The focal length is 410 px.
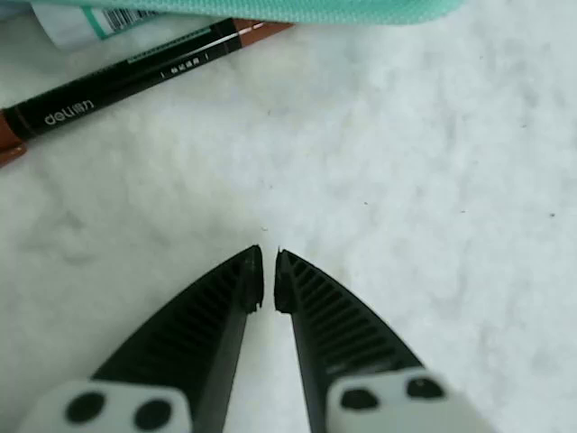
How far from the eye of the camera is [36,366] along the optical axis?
14.0cm

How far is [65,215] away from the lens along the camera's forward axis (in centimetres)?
14.6

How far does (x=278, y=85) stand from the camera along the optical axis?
0.516 feet

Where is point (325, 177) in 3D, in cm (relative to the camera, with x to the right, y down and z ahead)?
(1.1, -1.6, 16.3)

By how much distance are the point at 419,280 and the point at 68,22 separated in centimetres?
16.1

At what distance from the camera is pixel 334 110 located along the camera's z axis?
0.527 feet

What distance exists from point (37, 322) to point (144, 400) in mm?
91

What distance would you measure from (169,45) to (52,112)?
0.151 feet

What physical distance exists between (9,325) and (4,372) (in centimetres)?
1.5

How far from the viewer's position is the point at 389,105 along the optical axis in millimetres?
164

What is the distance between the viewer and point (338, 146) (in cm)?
16.3

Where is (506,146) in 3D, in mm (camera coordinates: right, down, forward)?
(88, -30, 172)

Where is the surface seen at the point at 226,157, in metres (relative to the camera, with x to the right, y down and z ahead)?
(-0.027, -0.023, 0.155)

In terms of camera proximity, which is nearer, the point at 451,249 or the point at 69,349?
the point at 69,349

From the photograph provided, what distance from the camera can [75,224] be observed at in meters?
0.15

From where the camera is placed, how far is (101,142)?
5.86 inches

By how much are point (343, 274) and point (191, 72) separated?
9.8 cm

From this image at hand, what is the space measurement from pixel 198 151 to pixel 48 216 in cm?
5.8

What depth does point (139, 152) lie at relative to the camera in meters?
0.15
